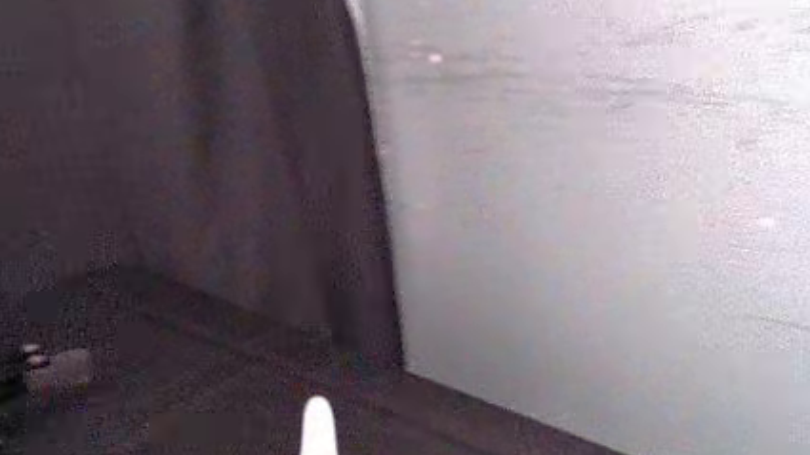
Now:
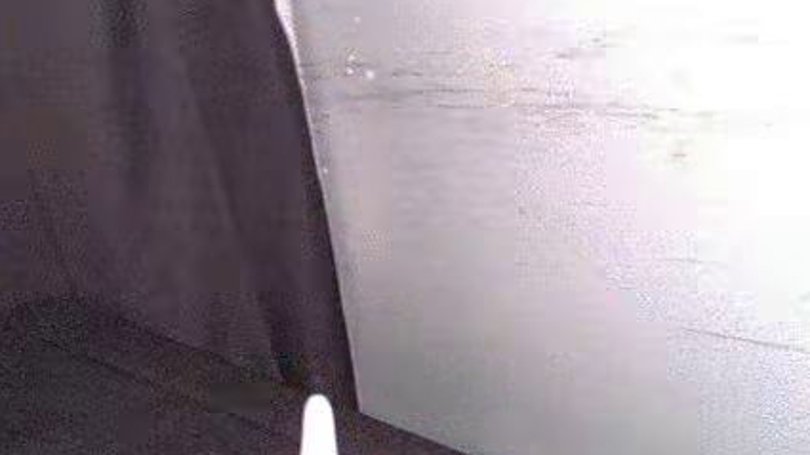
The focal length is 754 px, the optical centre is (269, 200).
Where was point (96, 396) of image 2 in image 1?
[171, 356]
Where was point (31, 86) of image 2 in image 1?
[108, 62]
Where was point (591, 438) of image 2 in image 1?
[641, 418]
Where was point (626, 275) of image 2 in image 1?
[684, 259]
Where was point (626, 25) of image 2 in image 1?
[695, 14]
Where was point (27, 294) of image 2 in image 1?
[97, 261]
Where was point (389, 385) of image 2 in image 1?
[440, 362]
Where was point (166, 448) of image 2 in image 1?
[242, 404]
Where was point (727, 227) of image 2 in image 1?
[789, 214]
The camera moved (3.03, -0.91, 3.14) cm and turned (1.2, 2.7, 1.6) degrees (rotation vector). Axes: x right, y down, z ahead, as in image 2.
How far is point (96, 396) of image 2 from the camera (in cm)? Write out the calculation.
Same point in image 1: (171, 356)
Lens distortion: small
With the camera's turn undone = (171, 356) rotated by (-1.2, -2.7, -1.6) degrees = (139, 377)
Disparity in x = 139 - 96 = 43 px
Pixels from centre = 139 - 269 = -130 px
Depth = (focal length × move right - pixels from centre × move ahead) / disparity = (754 × 3.03 - (-130) × 3.14) / 43 = (2284.62 - (-408.2)) / 43 = 2692.82 / 43 = 62.6 cm
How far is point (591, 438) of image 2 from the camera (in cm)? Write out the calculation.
Same point in image 1: (641, 418)
Lens distortion: small
With the camera's turn undone = (641, 418) rotated by (-1.2, -2.7, -1.6) degrees = (606, 420)
Disparity in y = 420 - 438 = -18 px
Pixels from centre = 420 - 200 = 220 px
Depth = (focal length × move down - pixels from centre × move ahead) / disparity = (754 × (-0.91) - 220 × 3.14) / (-18) = (-686.14 - 690.8) / (-18) = -1376.94 / (-18) = 76.5 cm
